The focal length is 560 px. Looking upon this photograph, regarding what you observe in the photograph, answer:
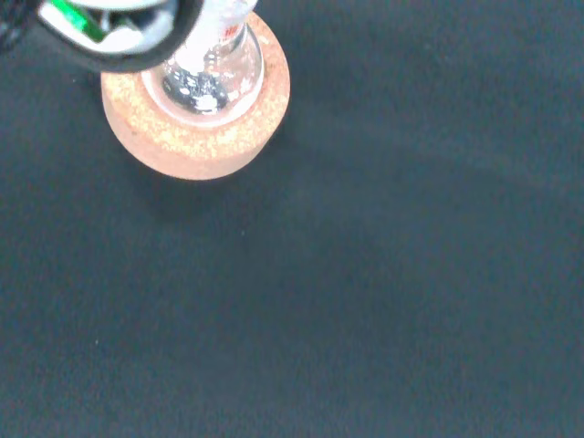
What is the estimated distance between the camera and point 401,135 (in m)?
0.292

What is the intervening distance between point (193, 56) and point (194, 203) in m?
0.069

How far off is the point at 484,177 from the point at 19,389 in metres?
0.242

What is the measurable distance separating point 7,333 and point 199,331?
7.3 cm

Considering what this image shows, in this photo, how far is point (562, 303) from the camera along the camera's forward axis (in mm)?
302

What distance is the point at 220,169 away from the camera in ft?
0.803

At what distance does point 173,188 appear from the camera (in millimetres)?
248

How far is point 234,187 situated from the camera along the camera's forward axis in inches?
10.13

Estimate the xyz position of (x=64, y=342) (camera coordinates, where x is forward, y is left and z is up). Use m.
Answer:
(0.222, 0.091, -0.049)

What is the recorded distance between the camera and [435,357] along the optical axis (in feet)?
0.890

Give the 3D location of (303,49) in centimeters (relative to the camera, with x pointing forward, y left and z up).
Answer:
(28.5, -0.4, 8.7)

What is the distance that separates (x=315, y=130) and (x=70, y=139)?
0.369 feet

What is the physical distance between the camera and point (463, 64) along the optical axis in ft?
1.033

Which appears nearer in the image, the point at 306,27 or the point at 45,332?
the point at 45,332

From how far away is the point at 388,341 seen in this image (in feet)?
0.870

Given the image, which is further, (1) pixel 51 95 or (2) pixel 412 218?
(2) pixel 412 218

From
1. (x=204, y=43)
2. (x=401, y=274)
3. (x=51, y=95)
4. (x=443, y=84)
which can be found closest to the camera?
(x=204, y=43)

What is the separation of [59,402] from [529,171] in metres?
0.261

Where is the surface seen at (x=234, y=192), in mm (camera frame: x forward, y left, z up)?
(257, 28, 12)

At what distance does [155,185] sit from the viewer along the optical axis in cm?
24.6

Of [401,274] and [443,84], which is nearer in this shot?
[401,274]

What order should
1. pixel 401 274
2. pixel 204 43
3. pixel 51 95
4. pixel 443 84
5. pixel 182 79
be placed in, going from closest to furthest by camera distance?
pixel 204 43 < pixel 182 79 < pixel 51 95 < pixel 401 274 < pixel 443 84

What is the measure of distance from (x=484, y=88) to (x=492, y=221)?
77 mm
